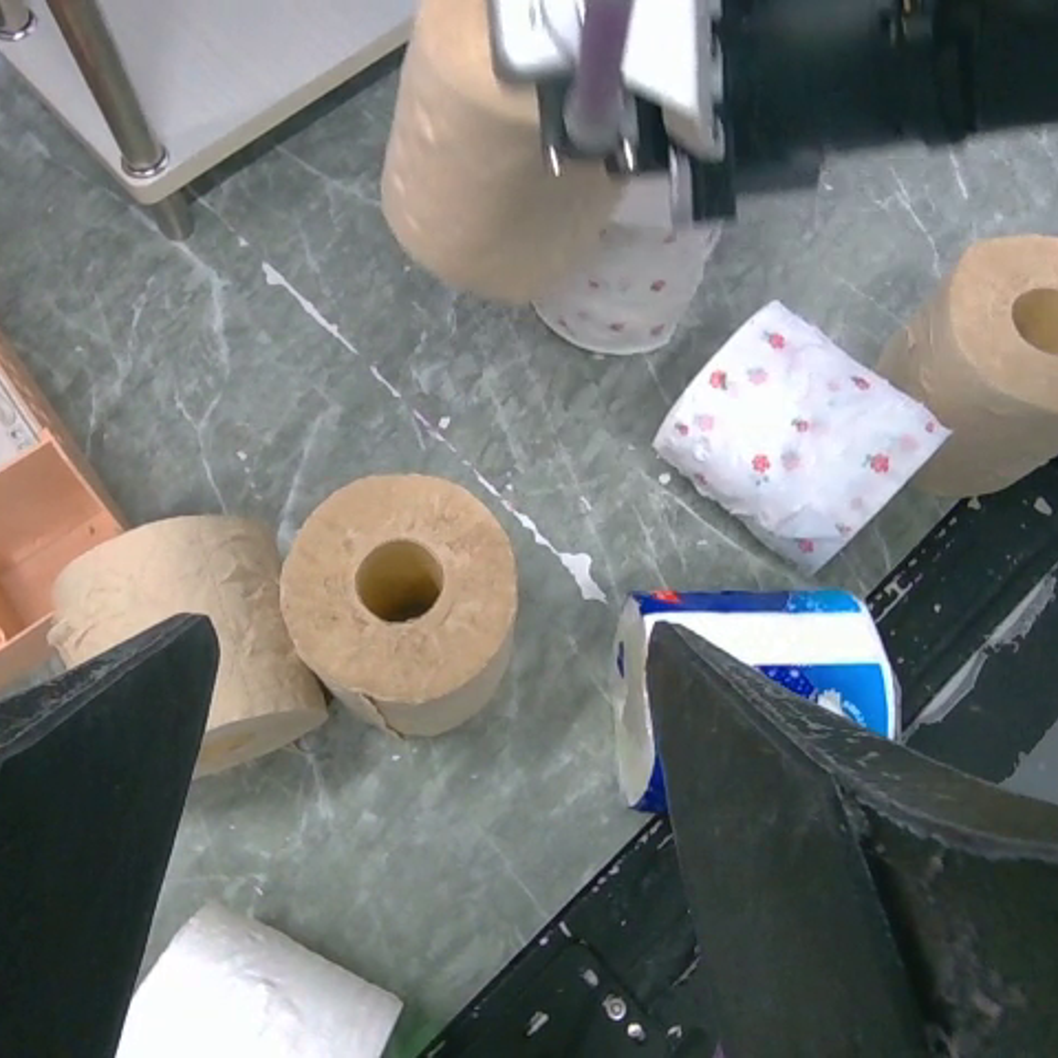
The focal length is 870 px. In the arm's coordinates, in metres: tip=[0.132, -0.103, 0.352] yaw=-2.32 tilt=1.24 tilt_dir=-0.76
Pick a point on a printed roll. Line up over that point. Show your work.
Printed roll: pixel (796, 430)
Where the gripper would land: (461, 796)
Error right in the image ≈ 0.167 m
Error up in the image ≈ 0.172 m
Image right, in the arm's axes = (cos(yaw), sin(yaw)) = (cos(-2.32), sin(-2.32)) = (-0.681, -0.732)
Image up, in the arm's axes = (-sin(yaw), cos(yaw)) = (0.732, -0.681)
Move = error right × image right + error up × image up = 0.167 × (-0.681, -0.732) + 0.172 × (0.732, -0.681) = (0.012, -0.239) m
Goal = tip + move = (0.132, -0.103) + (0.012, -0.239) = (0.144, -0.342) m
Distance to move = √(0.012² + (-0.239)²) = 0.239 m
Lined up before moving (within 0.02 m)? 0.239 ≥ 0.02, so no
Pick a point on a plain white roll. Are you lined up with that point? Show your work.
Plain white roll: pixel (256, 1003)
Where the gripper would land: (461, 796)
Error right in the image ≈ -0.084 m
Error up in the image ≈ -0.090 m
Image right, in the arm's axes = (cos(yaw), sin(yaw)) = (cos(-2.32), sin(-2.32)) = (-0.681, -0.732)
Image up, in the arm's axes = (-sin(yaw), cos(yaw)) = (0.732, -0.681)
Move = error right × image right + error up × image up = -0.084 × (-0.681, -0.732) + (-0.090) × (0.732, -0.681) = (-0.009, 0.123) m
Goal = tip + move = (0.132, -0.103) + (-0.009, 0.123) = (0.123, 0.020) m
Distance to move = √((-0.009)² + 0.123²) = 0.123 m
Lined up (within 0.02 m)? 0.123 ≥ 0.02, so no
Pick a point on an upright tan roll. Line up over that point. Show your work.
Upright tan roll: pixel (400, 596)
Where the gripper would land: (461, 796)
Error right in the image ≈ -0.033 m
Error up in the image ≈ 0.094 m
Image right, in the arm's axes = (cos(yaw), sin(yaw)) = (cos(-2.32), sin(-2.32)) = (-0.681, -0.732)
Image up, in the arm's axes = (-sin(yaw), cos(yaw)) = (0.732, -0.681)
Move = error right × image right + error up × image up = -0.033 × (-0.681, -0.732) + 0.094 × (0.732, -0.681) = (0.091, -0.040) m
Goal = tip + move = (0.132, -0.103) + (0.091, -0.040) = (0.223, -0.143) m
Distance to move = √(0.091² + (-0.040)²) = 0.099 m
Lined up before moving (within 0.02 m)? 0.099 ≥ 0.02, so no
